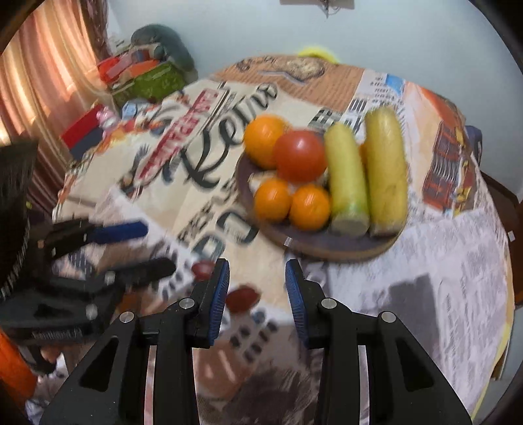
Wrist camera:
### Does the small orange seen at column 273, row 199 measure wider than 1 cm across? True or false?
true

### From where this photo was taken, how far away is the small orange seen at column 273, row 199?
15.3 cm

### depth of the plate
15.6 cm

